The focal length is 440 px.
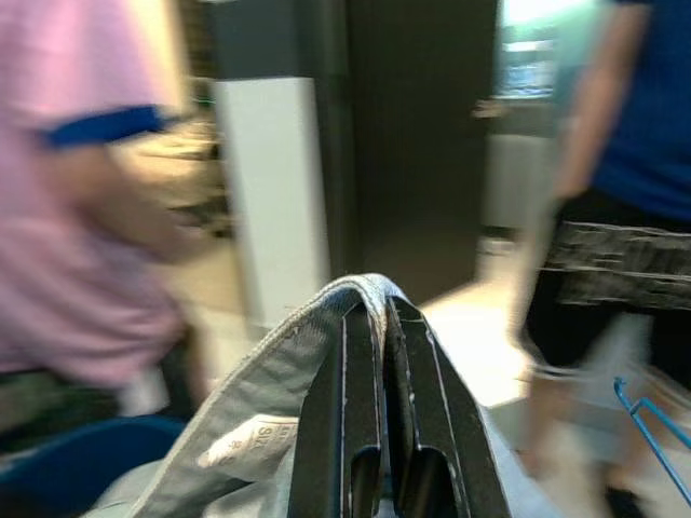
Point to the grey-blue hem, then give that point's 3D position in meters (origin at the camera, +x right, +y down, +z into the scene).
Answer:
(325, 309), at (-0.005, 0.011, 0.100)

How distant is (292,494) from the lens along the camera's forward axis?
0.06m

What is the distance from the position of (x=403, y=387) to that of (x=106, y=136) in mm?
525

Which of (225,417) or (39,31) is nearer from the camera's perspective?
(225,417)

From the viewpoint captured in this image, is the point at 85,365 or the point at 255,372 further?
the point at 85,365

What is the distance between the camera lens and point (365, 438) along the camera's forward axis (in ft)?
0.22

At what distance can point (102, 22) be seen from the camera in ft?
1.52

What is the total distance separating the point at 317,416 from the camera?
0.07 meters

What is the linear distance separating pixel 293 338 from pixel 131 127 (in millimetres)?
491

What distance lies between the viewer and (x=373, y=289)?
9.6cm

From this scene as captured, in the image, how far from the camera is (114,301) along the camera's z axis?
0.59m

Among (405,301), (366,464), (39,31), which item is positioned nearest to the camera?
(366,464)

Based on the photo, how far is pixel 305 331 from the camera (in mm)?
101

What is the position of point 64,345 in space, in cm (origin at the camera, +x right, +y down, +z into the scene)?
(-38.3, 11.8, 59.7)

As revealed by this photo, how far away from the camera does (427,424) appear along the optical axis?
6.9 centimetres

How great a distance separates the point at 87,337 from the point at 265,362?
60.2 centimetres

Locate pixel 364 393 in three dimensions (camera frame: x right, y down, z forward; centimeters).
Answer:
(0.3, 2.3, 7.4)
